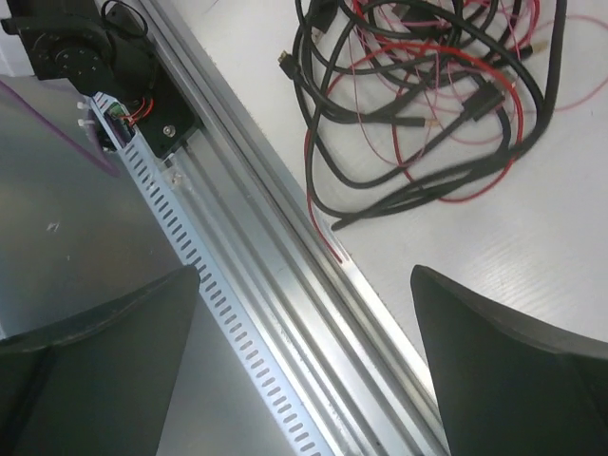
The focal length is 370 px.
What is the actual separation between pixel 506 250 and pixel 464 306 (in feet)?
0.797

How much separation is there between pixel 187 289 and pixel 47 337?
2.39 inches

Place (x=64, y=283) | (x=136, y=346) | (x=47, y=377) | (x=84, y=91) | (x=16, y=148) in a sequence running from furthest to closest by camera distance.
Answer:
(x=16, y=148) → (x=64, y=283) → (x=84, y=91) → (x=136, y=346) → (x=47, y=377)

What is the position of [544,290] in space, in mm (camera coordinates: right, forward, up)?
(195, 298, -47)

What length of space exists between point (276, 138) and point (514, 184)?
225mm

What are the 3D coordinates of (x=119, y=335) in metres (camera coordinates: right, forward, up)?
(-0.045, 0.088, -0.025)

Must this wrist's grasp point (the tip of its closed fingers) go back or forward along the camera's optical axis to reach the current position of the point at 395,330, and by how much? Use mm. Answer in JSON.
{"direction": "forward", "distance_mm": 194}

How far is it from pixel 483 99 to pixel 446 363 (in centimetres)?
24.6

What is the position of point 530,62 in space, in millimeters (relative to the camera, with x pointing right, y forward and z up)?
(184, 299, 139)

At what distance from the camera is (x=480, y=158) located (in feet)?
1.022

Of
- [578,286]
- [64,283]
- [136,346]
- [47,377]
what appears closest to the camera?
[47,377]

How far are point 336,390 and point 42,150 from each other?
50.6cm

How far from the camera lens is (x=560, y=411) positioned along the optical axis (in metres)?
0.063

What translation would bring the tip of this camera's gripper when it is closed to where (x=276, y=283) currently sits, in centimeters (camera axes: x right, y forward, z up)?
(-2.8, 23.4, -3.5)

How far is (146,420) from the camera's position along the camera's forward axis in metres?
0.104

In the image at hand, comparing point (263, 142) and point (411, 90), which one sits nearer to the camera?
point (411, 90)

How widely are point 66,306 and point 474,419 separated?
552mm

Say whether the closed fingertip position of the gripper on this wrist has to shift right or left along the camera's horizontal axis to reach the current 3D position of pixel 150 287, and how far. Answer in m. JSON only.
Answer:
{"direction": "left", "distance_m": 0.048}

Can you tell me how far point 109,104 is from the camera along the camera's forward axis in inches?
18.38

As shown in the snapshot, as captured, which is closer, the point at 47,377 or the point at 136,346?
the point at 47,377

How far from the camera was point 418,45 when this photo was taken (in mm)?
316

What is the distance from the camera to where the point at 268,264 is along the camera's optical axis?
387 mm

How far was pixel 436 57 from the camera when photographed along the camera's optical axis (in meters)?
0.309

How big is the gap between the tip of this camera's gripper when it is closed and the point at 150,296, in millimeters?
61

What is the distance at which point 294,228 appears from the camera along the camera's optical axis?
37.9cm

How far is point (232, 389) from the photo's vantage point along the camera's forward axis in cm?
40.5

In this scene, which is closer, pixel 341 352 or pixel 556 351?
pixel 556 351
